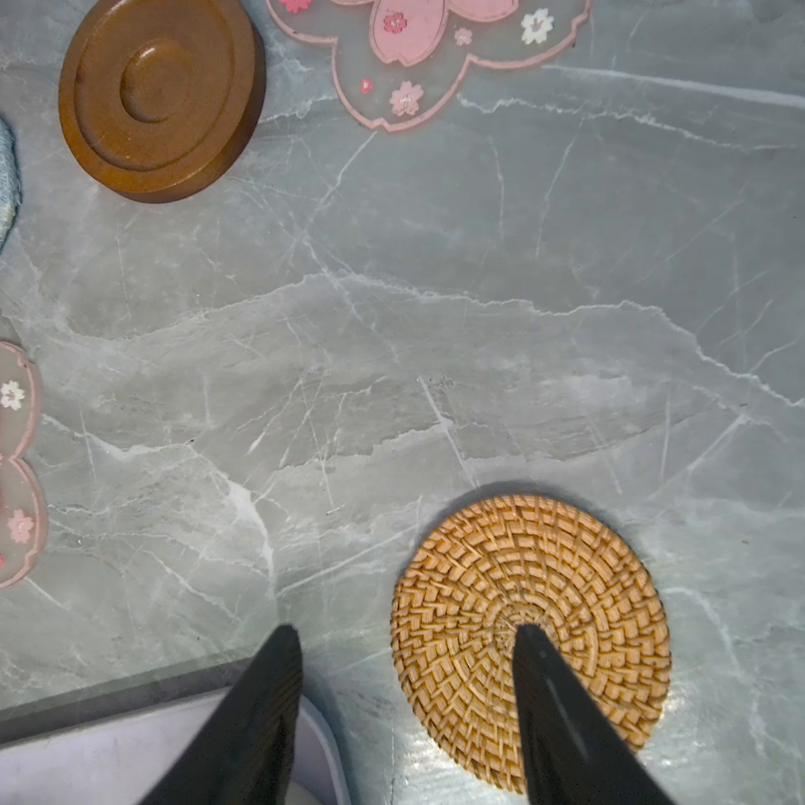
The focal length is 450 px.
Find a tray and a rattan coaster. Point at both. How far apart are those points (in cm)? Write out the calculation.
Tray: at (56, 760), depth ≈ 21.7 cm
Rattan coaster: at (531, 572), depth ≈ 18.5 cm
Difference in the image plane ≈ 24.0 cm
Depth difference = 21.7 − 18.5 = 3.2 cm
Distance = √(difference in the image plane² + depth difference²) = √(24.0² + 3.2²) = 24.2 cm
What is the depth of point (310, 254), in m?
0.21
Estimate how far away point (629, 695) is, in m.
0.17
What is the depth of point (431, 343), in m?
0.20
